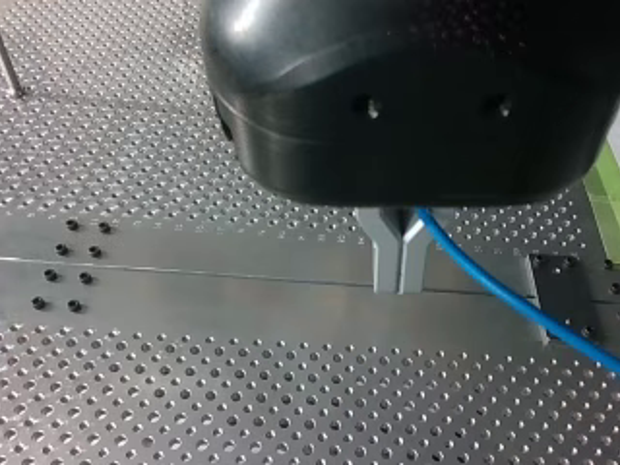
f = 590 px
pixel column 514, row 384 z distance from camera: 0.49 metres
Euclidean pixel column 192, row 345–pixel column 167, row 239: 0.12 metres
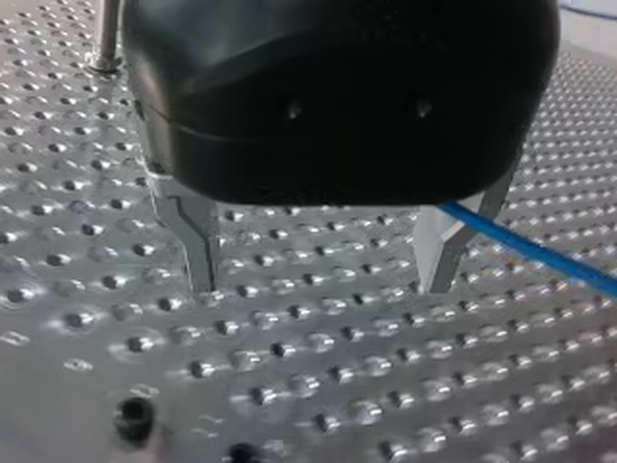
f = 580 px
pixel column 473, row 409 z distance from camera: 0.19 metres
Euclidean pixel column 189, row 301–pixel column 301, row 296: 0.04 metres
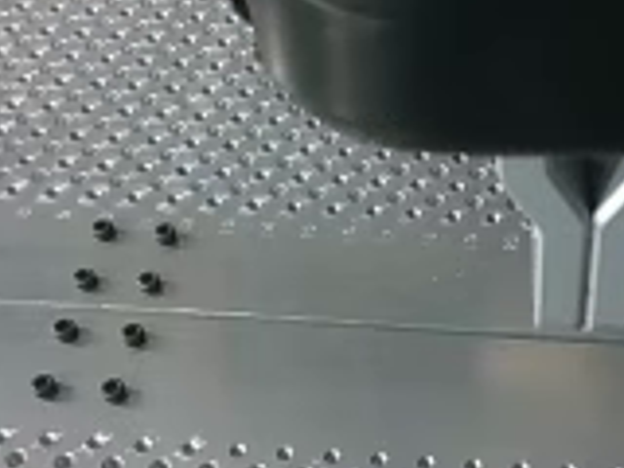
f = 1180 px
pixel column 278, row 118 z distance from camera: 0.64 metres
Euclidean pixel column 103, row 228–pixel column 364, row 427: 0.17 metres
